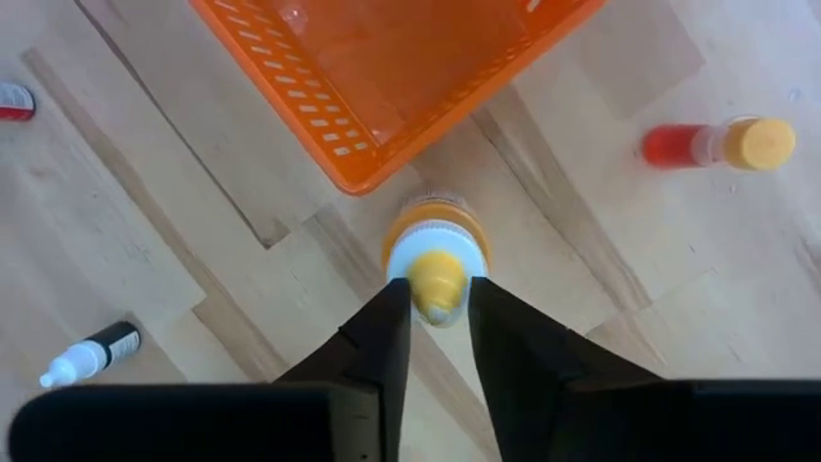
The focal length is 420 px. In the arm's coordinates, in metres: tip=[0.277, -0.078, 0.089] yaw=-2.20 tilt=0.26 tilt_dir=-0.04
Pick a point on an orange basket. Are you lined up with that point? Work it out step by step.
Orange basket: pixel (372, 71)
Where the gripper would land: (449, 301)
Error right in the image ≈ -0.043 m
Error up in the image ≈ 0.079 m
Image right, in the arm's axes = (cos(yaw), sin(yaw)) = (cos(-2.20), sin(-2.20)) = (-0.589, -0.808)
Image up, in the arm's axes = (-sin(yaw), cos(yaw)) = (0.808, -0.589)
Move = error right × image right + error up × image up = -0.043 × (-0.589, -0.808) + 0.079 × (0.808, -0.589) = (0.089, -0.012) m
Goal = tip + move = (0.277, -0.078) + (0.089, -0.012) = (0.366, -0.090) m
Distance to move = √(0.089² + (-0.012)²) = 0.090 m
Lined up (within 0.02 m)? 0.090 ≥ 0.02, so no
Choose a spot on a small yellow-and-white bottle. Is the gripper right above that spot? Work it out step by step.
Small yellow-and-white bottle: pixel (438, 248)
Where the gripper would land: (449, 301)
Error right in the image ≈ -0.004 m
Error up in the image ≈ 0.013 m
Image right, in the arm's axes = (cos(yaw), sin(yaw)) = (cos(-2.20), sin(-2.20)) = (-0.589, -0.808)
Image up, in the arm's axes = (-sin(yaw), cos(yaw)) = (0.808, -0.589)
Move = error right × image right + error up × image up = -0.004 × (-0.589, -0.808) + 0.013 × (0.808, -0.589) = (0.013, -0.004) m
Goal = tip + move = (0.277, -0.078) + (0.013, -0.004) = (0.290, -0.082) m
Distance to move = √(0.013² + (-0.004)²) = 0.014 m
Lined up (within 0.02 m)? 0.014 < 0.02, so yes
